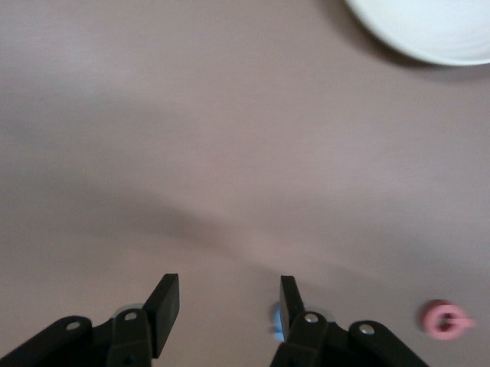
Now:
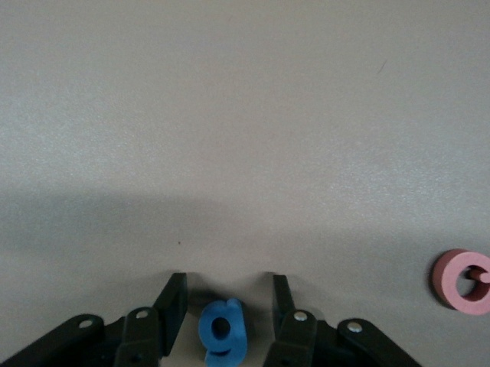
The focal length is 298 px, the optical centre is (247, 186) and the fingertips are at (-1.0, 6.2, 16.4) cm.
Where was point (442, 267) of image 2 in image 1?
[428, 310]
